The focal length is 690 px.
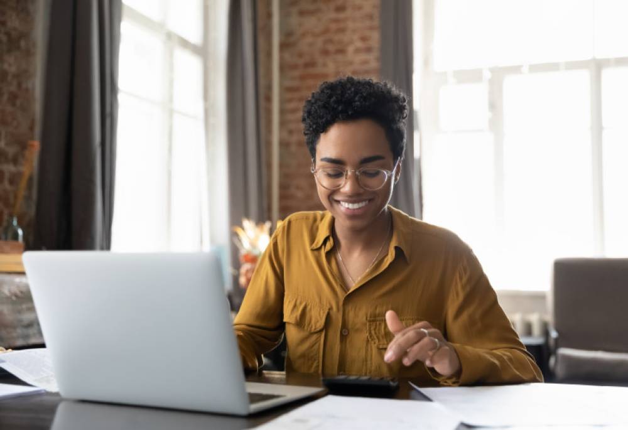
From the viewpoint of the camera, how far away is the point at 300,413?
3.26 ft

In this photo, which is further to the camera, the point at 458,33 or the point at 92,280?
the point at 458,33

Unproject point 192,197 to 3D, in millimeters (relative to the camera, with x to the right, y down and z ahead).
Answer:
(-809, -117, 4582)

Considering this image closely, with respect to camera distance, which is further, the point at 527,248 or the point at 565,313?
the point at 527,248

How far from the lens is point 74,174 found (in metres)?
3.04

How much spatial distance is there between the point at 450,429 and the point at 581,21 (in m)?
4.50

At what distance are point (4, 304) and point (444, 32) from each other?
12.6 feet

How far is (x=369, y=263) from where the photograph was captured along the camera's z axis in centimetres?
165

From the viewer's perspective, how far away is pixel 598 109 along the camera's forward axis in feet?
15.5

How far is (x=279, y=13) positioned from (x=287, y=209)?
156 centimetres

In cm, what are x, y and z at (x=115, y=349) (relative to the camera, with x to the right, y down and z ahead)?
(-30, 21, 105)

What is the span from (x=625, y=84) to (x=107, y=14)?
3412mm

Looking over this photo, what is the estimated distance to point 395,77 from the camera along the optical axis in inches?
192

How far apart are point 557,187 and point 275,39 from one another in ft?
7.88

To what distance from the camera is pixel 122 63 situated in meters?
3.83

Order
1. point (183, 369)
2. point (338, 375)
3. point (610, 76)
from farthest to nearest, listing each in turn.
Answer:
1. point (610, 76)
2. point (338, 375)
3. point (183, 369)

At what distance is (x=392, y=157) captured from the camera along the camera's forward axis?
1.62 meters

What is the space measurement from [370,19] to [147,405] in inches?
178

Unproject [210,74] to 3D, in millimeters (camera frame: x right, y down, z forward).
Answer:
(-733, -992, 4855)

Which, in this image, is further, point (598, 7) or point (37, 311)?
point (598, 7)

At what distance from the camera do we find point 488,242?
4.88 m

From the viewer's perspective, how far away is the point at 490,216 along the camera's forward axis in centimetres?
490

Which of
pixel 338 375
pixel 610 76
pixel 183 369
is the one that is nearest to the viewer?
pixel 183 369
